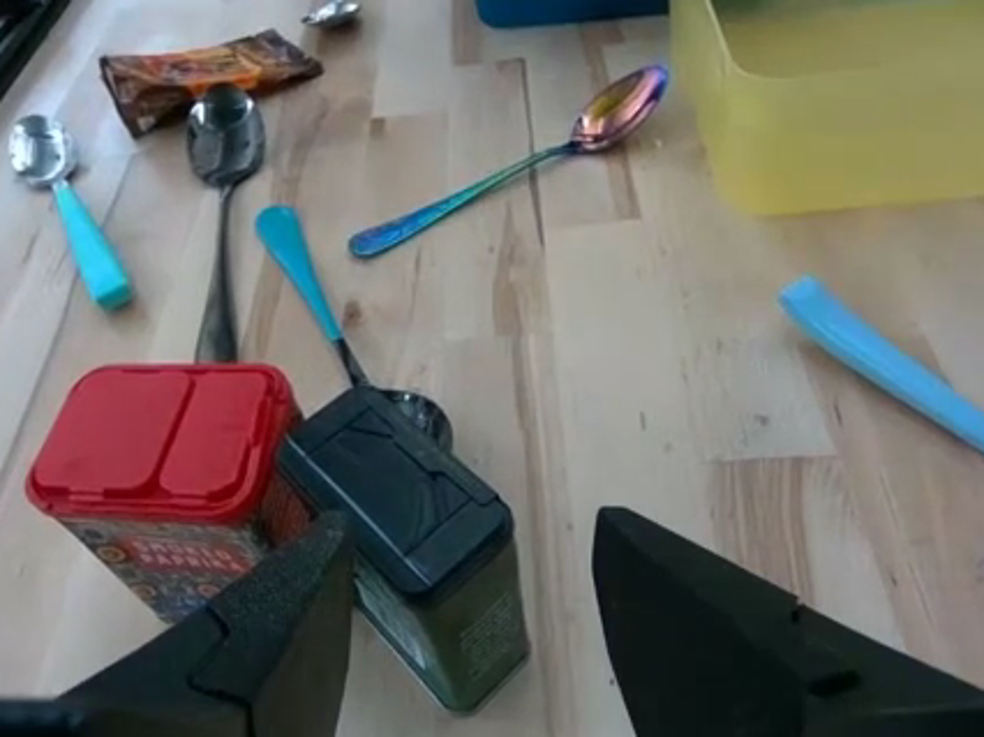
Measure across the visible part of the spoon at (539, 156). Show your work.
Physical size ≈ 16.3 cm
Edges: (374, 255), (666, 82)
Apparent size = √((666 − 374)² + (255 − 82)²) = 339 px
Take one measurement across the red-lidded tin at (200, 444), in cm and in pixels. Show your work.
Physical size ≈ 7.0 cm
Edges: (99, 558), (268, 368)
Apparent size = √((268 − 99)² + (558 − 368)²) = 254 px
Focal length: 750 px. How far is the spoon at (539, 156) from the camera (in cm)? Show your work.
Distance from the camera = focal length × physical size ÷ apparent size = 750 × 16.3 ÷ 339 = 36.1 cm
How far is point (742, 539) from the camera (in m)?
0.232
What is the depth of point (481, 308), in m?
0.312
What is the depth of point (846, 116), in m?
0.271
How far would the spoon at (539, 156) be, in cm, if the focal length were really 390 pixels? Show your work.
Distance from the camera = focal length × physical size ÷ apparent size = 390 × 16.3 ÷ 339 = 18.8 cm
